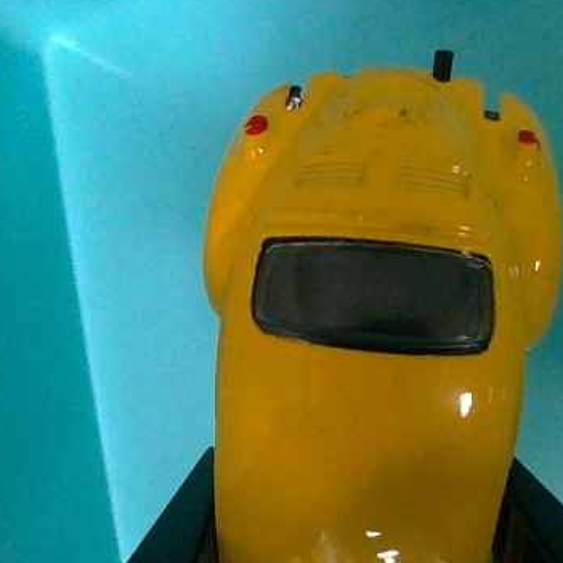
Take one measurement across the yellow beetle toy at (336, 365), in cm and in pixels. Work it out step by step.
Actual span ≈ 3.6 cm
Edge pixels: (219, 342), (522, 403)
Apparent span = √((522 - 219)² + (403 - 342)²) = 309 px
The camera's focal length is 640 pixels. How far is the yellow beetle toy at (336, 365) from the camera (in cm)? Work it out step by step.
Distance from the camera = focal length · actual span / apparent span = 640 · 3.6 / 309 = 7.5 cm
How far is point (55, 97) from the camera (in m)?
0.197
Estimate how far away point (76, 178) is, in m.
0.197
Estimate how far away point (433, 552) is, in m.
0.074
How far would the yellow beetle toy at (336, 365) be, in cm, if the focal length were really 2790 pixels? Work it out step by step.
Distance from the camera = focal length · actual span / apparent span = 2790 · 3.6 / 309 = 32.5 cm
